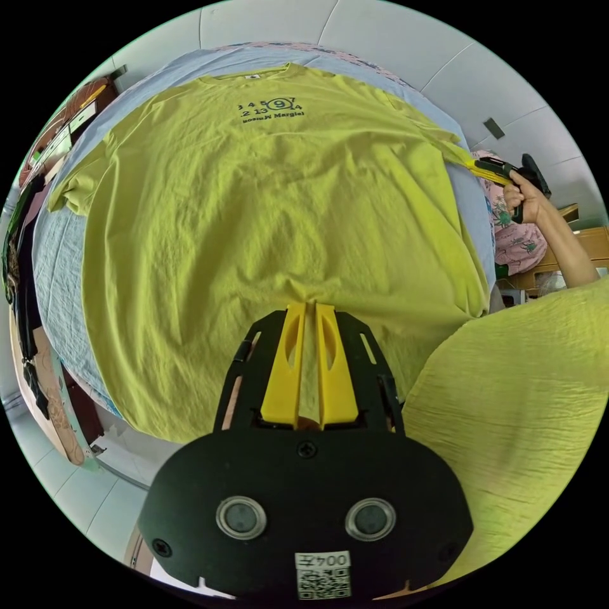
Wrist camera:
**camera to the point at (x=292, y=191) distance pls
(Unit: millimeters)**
Estimated at 195 mm.

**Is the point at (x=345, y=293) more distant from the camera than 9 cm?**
yes

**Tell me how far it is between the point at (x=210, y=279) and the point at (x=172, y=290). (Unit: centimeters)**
Straight line: 5.0 cm.

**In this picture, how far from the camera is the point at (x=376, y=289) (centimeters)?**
I'd estimate 21.5 cm.

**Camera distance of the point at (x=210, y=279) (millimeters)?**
Roughly 182 mm.

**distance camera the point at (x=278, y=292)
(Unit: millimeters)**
That's 196 mm.

